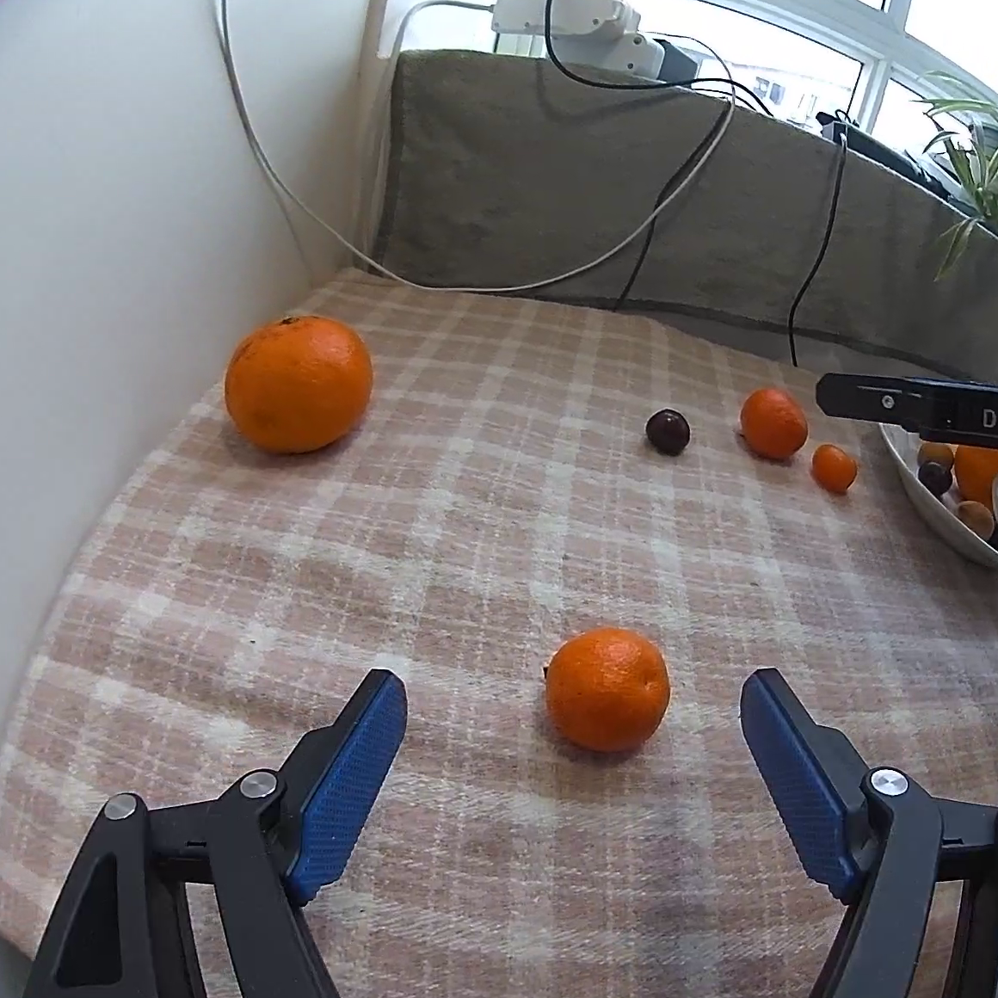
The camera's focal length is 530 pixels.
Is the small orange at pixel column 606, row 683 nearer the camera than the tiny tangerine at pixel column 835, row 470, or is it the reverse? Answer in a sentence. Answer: Of the small orange at pixel column 606, row 683 and the tiny tangerine at pixel column 835, row 470, the one in front from the camera's view is the small orange.
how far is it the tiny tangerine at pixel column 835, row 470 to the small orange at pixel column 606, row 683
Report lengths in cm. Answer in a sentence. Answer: Measured in 3D, the distance from the tiny tangerine at pixel column 835, row 470 to the small orange at pixel column 606, row 683 is 21.0 centimetres.
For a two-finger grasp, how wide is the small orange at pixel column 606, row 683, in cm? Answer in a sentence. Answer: The real-world width of the small orange at pixel column 606, row 683 is close to 3.6 centimetres.
